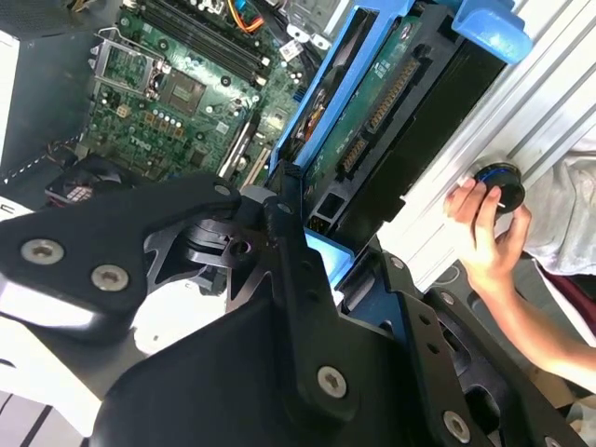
> If you measured straight from the spot at pixel (x=441, y=199) to the spot at pixel (x=577, y=37) with a ruler, what would you get?
Approximately 0.230 metres.
> Between the spot at pixel (x=441, y=199) and the spot at pixel (x=61, y=267), what's closest to the camera?
The spot at pixel (x=61, y=267).
> Depth reading at the spot at pixel (x=96, y=108)?
Approximately 0.436 metres.
> How far off is the spot at pixel (x=29, y=310) from whoever took this picture?
Approximately 0.060 metres.
> What's the z-distance of the spot at pixel (x=17, y=109) from the camera?
Approximately 0.307 metres.
> whats closer to the camera the spot at pixel (x=443, y=70) or the spot at pixel (x=577, y=37)
The spot at pixel (x=443, y=70).
> How far is the spot at pixel (x=17, y=109) away from the spot at pixel (x=61, y=267)?
Approximately 0.327 metres.
> How far from the spot at pixel (x=96, y=108) is the spot at pixel (x=443, y=70)?
Approximately 0.443 metres.
